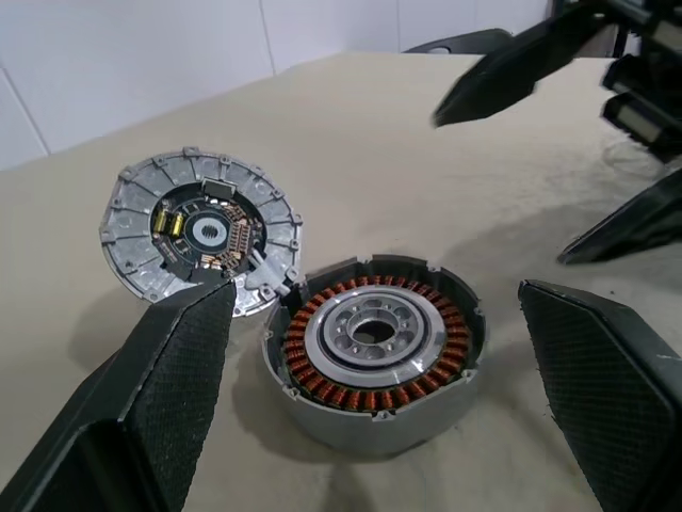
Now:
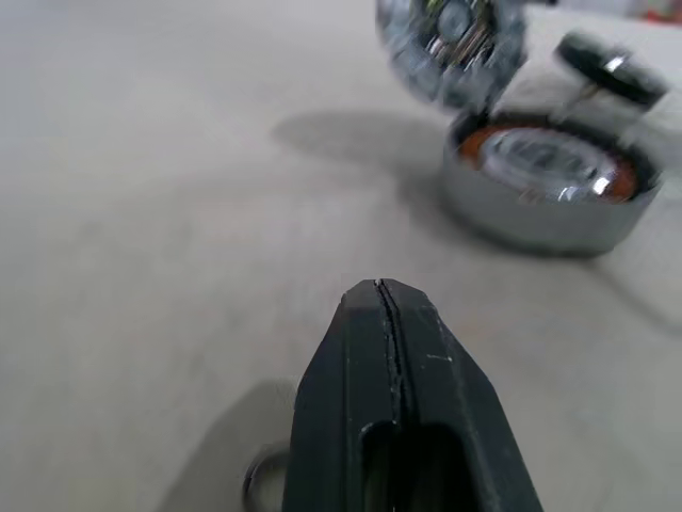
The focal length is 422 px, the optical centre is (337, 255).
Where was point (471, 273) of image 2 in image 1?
hidden
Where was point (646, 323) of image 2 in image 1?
out of view
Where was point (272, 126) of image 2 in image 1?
[369, 222]
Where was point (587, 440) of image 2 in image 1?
out of view
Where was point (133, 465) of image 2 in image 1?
out of view
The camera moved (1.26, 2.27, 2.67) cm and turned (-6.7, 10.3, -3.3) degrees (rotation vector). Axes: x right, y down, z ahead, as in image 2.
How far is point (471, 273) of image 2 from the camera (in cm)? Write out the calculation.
In image 1: hidden, so can't triangulate
Depth ≈ 16.6 cm
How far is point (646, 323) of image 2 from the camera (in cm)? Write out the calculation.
In image 1: out of view, so can't triangulate
Depth ≈ 15.0 cm
